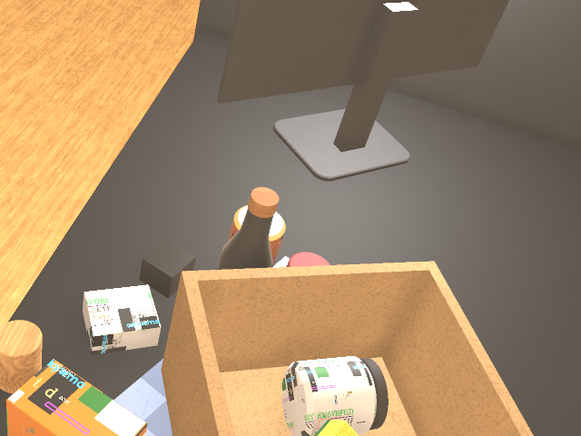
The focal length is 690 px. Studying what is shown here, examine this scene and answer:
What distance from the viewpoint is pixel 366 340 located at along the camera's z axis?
2.840 ft

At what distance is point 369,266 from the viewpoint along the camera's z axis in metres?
0.778

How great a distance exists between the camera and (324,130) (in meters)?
1.262

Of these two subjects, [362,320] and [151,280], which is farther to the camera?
[151,280]

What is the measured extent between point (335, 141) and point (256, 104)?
0.173m

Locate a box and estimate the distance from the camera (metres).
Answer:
(121, 319), 0.806 metres

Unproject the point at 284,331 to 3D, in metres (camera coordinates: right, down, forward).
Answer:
(-0.007, 0.131, 0.803)

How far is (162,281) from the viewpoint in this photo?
2.893 ft

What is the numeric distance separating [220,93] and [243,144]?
0.187 m

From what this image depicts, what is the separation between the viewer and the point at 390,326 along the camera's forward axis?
859mm

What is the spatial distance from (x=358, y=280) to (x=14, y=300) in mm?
1429

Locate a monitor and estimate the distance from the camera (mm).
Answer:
(349, 55), 1104 mm

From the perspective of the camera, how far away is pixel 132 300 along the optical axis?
0.831 meters

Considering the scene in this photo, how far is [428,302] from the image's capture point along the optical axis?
2.623 ft

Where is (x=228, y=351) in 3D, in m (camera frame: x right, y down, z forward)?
(-0.072, 0.155, 0.801)

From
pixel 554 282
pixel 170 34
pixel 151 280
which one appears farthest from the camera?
pixel 170 34

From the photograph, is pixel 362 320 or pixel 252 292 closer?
pixel 252 292

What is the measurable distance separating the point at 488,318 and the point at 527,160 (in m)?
0.487

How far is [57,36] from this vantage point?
2.974 metres
